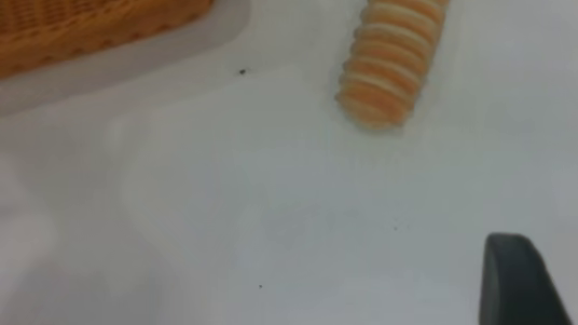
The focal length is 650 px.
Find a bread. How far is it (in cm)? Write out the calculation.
Position in the image: (394, 41)
Opposite edges: (355, 32), (434, 58)
Size in the image = √((434 − 355)² + (58 − 32)²) = 83 px
True size ≈ 6.5 cm
Depth = focal length × true size / size in the image = 650 × 6.5 / 83 = 50.9 cm
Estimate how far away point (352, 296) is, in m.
0.462
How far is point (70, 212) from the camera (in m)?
0.502
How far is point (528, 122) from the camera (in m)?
0.506
